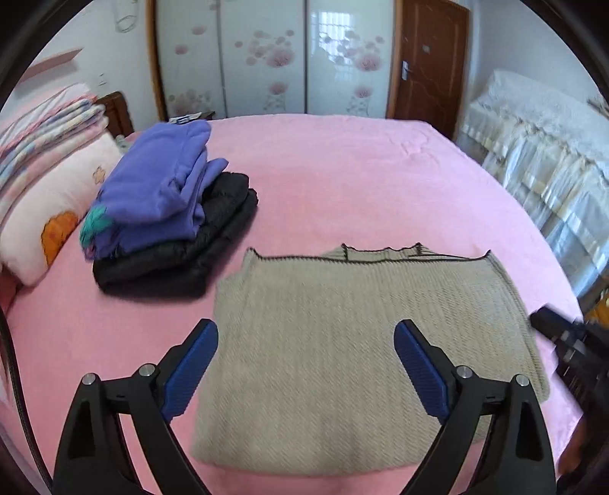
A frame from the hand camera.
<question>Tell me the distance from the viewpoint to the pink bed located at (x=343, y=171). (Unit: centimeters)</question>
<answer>61.6 centimeters</answer>
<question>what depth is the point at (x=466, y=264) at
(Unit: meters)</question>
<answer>0.362 meters</answer>
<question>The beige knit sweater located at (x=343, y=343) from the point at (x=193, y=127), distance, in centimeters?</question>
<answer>46.3 centimeters</answer>
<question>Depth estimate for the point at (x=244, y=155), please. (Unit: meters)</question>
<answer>0.722 meters</answer>
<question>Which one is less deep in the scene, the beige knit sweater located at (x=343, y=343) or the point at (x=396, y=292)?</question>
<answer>the beige knit sweater located at (x=343, y=343)</answer>
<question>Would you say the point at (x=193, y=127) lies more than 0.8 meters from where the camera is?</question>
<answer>no</answer>
